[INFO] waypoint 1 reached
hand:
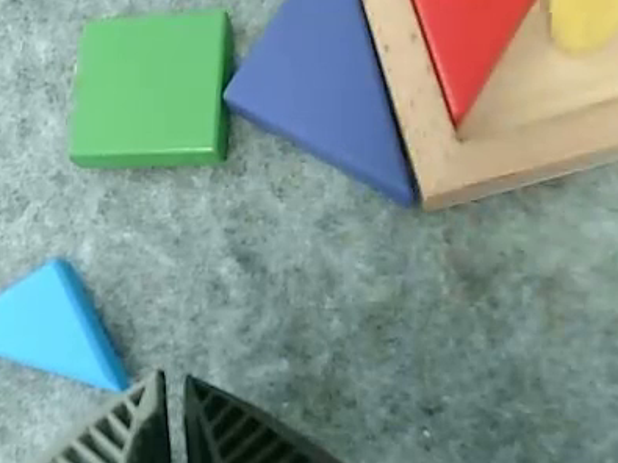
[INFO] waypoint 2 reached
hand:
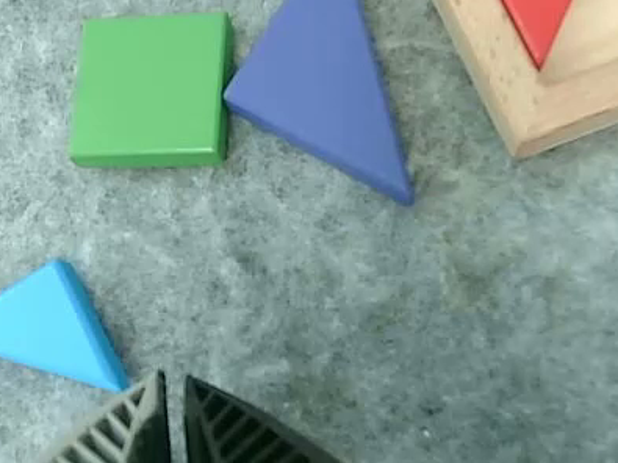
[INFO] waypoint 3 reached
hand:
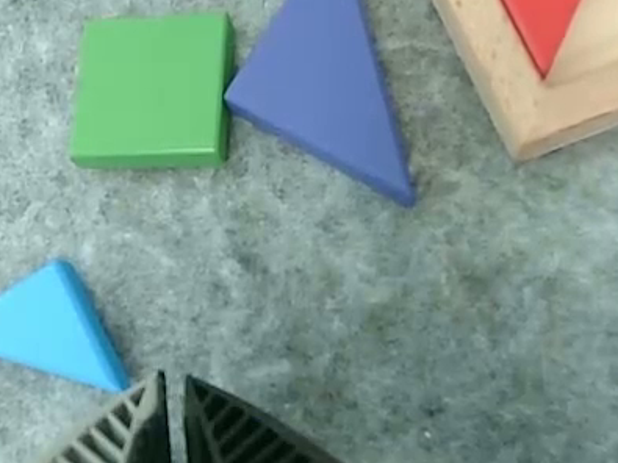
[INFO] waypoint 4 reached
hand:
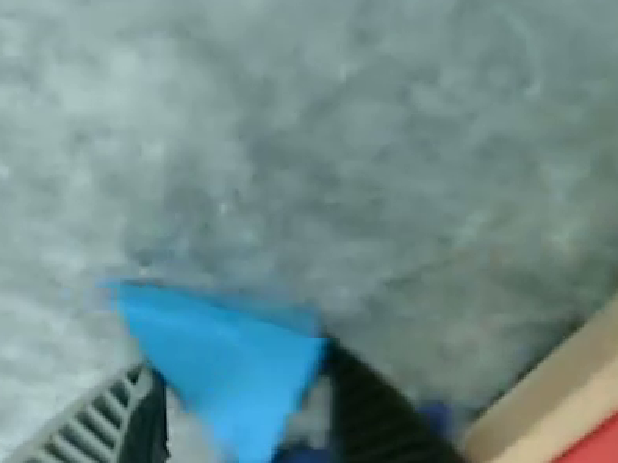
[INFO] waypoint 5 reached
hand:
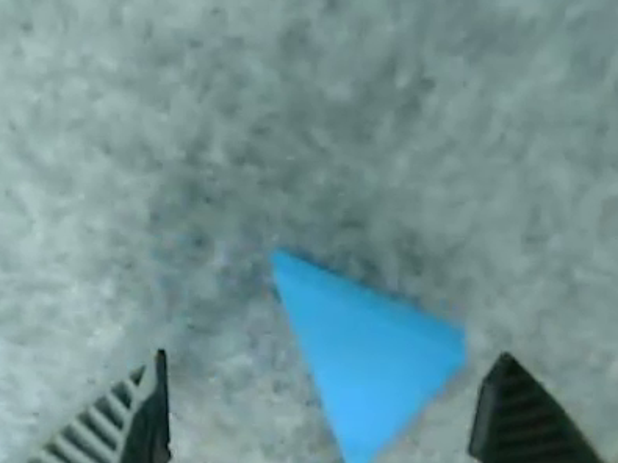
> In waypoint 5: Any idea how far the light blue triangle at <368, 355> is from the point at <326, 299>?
Approx. 0.5 inches.
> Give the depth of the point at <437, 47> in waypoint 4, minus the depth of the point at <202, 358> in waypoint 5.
-1.2 inches.
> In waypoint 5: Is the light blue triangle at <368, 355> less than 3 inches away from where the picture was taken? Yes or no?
No.
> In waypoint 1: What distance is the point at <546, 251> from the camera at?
Approx. 6.1 inches.
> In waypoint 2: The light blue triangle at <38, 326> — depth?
Approx. 6.4 inches.
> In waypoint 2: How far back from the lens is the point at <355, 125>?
Approx. 6.6 inches.
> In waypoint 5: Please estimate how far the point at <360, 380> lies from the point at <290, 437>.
Approx. 0.7 inches.
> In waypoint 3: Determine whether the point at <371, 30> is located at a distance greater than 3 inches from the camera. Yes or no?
Yes.
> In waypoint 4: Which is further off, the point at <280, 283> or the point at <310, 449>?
The point at <310, 449>.
